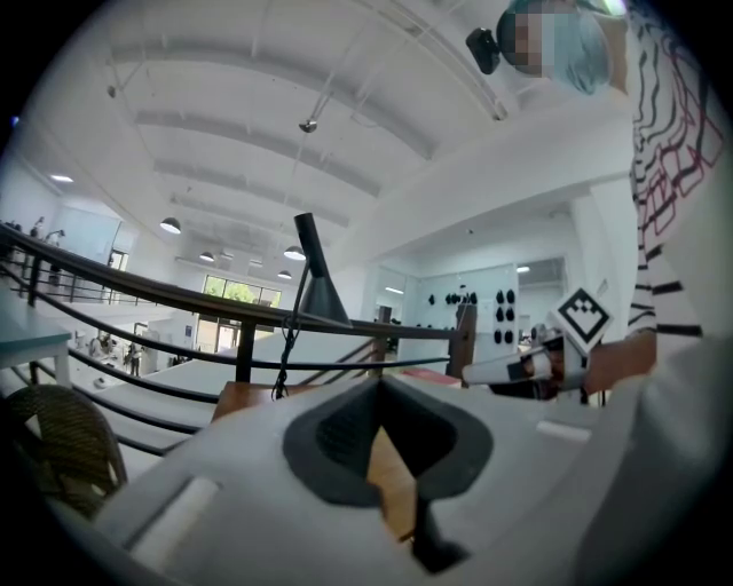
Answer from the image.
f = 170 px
Measured from the camera, the closer of pixel (503, 361) and pixel (233, 342) is pixel (503, 361).
Measured from the camera, the closer of pixel (463, 295) and pixel (512, 227) is pixel (512, 227).
Measured from the camera, the closer of pixel (294, 269) and pixel (260, 193) is pixel (260, 193).
In camera coordinates, pixel (316, 202) has a depth of 4.25 m.
A string stretched from pixel (503, 361) to pixel (260, 193) would measure 5.42 m.
